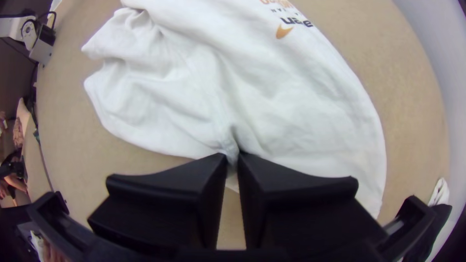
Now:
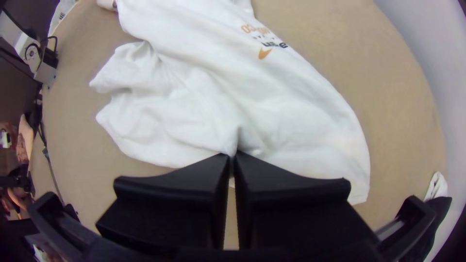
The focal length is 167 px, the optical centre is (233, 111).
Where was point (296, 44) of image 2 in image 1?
[319, 24]
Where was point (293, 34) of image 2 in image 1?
[313, 13]
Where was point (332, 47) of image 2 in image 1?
[354, 32]
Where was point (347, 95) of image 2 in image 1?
[369, 83]
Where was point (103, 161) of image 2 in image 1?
[93, 145]
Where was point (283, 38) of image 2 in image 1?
[304, 15]
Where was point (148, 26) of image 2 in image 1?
out of view
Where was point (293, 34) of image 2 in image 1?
[315, 13]
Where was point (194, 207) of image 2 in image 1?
on the gripper
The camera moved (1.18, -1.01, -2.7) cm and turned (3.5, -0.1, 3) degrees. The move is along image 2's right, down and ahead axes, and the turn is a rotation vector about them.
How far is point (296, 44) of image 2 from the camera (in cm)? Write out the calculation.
Same point in image 1: (319, 24)
Lens distortion: too large to triangulate
Depth ≈ 18.0 cm
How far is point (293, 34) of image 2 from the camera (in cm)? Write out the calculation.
Same point in image 1: (315, 13)
Lens distortion: too large to triangulate
Depth ≈ 18.3 cm
